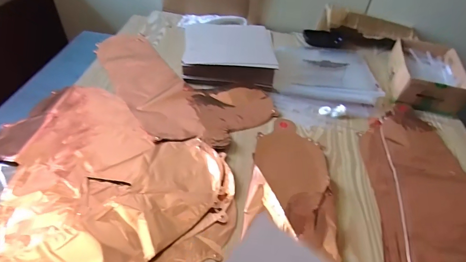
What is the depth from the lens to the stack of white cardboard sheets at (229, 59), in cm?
68.3
